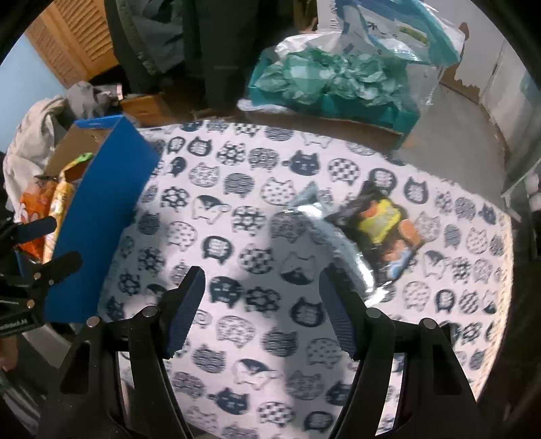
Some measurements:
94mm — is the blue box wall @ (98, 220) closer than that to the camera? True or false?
false
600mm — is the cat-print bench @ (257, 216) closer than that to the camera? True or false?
true
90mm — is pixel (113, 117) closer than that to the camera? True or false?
false
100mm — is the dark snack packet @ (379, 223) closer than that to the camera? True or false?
false
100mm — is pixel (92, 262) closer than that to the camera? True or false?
false
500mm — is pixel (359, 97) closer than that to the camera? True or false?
true
